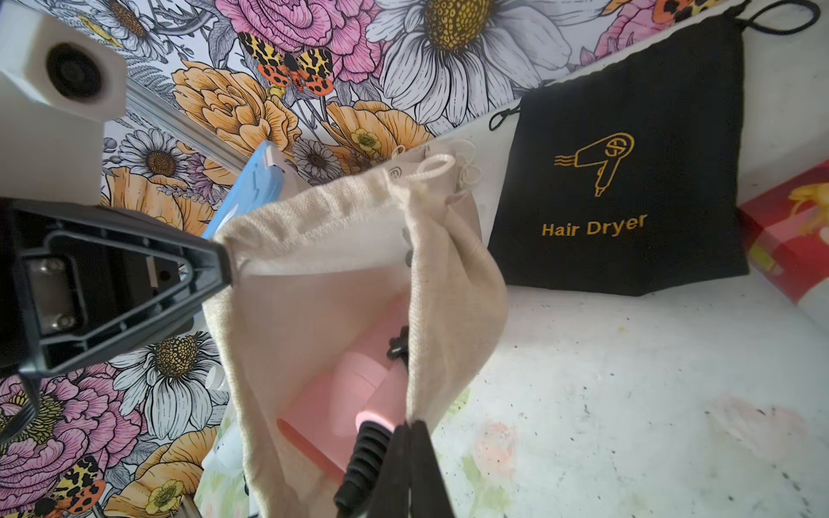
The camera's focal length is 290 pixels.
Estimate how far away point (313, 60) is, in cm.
47.5
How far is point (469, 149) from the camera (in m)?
0.449
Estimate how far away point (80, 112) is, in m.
0.130
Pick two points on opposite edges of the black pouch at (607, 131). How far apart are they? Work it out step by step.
Physical size ≈ 22.9 cm
Edge pixels: (520, 112), (737, 159)
Apparent size = sqrt((737 - 520)^2 + (159 - 112)^2) = 222 px
